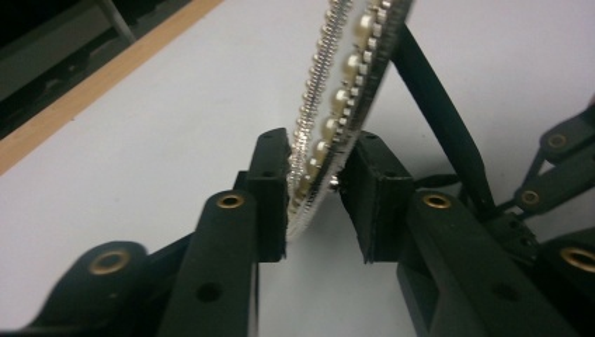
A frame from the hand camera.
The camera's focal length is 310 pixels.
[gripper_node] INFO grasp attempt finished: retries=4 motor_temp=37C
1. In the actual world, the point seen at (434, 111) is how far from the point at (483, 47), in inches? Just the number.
8.3
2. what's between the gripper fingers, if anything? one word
Beads
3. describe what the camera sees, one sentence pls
A black gripper is pinching a shiny silver strip with pearl-like beads above a white tabletop with a wooden edge.
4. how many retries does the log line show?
The log line shows 4 retries.
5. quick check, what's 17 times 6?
17 times 6 is 102.
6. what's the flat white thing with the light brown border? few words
A tabletop
